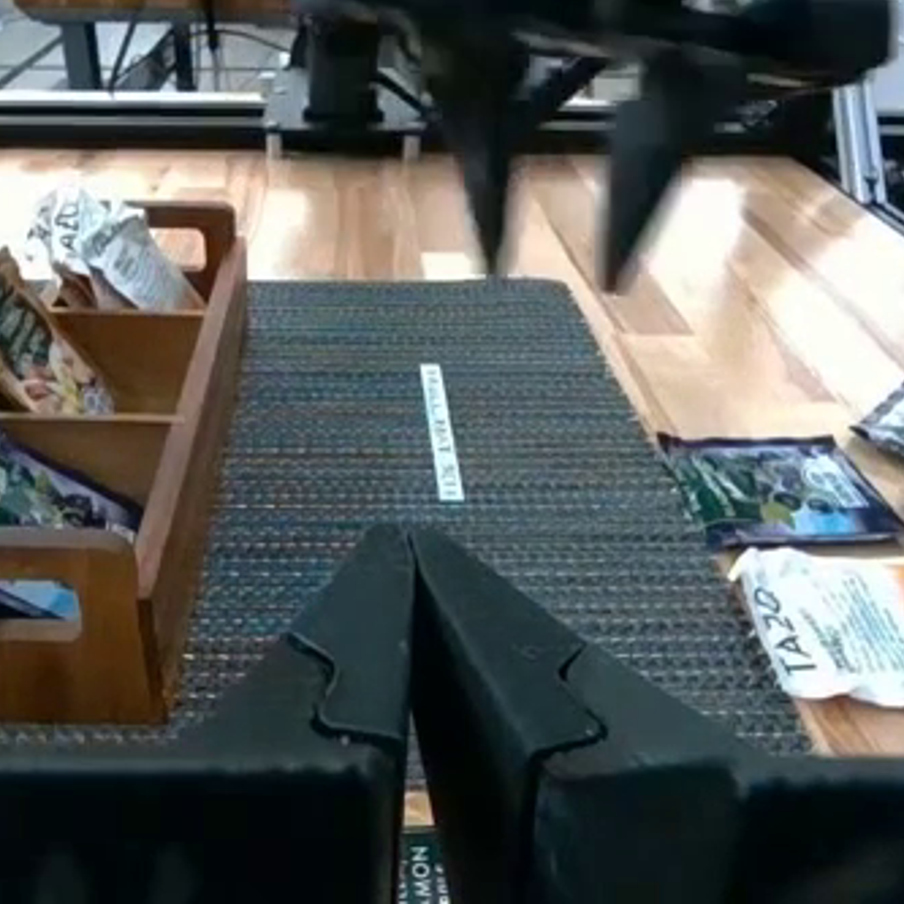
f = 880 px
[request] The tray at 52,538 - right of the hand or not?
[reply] No.
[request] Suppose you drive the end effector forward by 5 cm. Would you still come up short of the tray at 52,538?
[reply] Yes.
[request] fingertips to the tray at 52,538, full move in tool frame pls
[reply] Left by 8.6 cm, then down by 5.2 cm, then forward by 11.0 cm.
